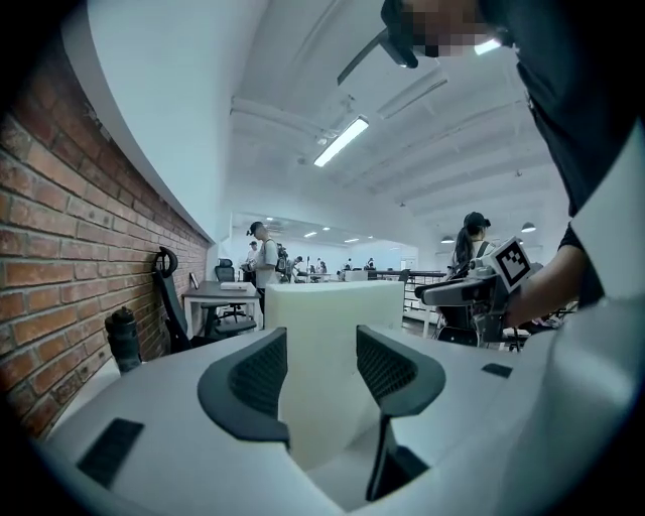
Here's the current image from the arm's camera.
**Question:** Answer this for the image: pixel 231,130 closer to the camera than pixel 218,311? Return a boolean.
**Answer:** true

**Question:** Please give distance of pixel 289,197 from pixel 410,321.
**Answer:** 375 cm

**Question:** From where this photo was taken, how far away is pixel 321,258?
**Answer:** 515 cm

